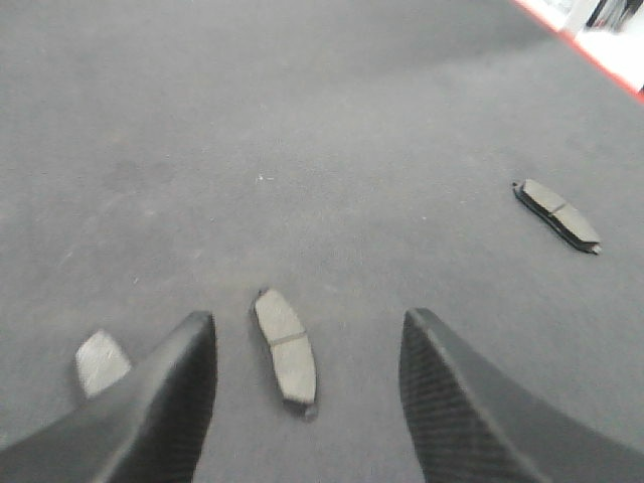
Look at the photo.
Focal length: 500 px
I want the one farther from the camera, the spot at <590, 227> or the spot at <493, 22>. Answer in a sentence.

I'd go with the spot at <493, 22>.

how far away is the spot at <325, 449> from the camera in this shot
Answer in metres. Tell me briefly.

Looks like 0.366 m.

nearer the camera? the spot at <482, 151> or the spot at <322, 214>
Answer in a sentence.

The spot at <322, 214> is nearer the lens.

Find the distance between the spot at <464, 200> and the camera. Answer in metres. Answer in a sentence.

It's 0.558 m away.

Distance of the spot at <375, 237> from the lens? Answer in metres. Tell me briefly.

About 0.503 m from the camera.

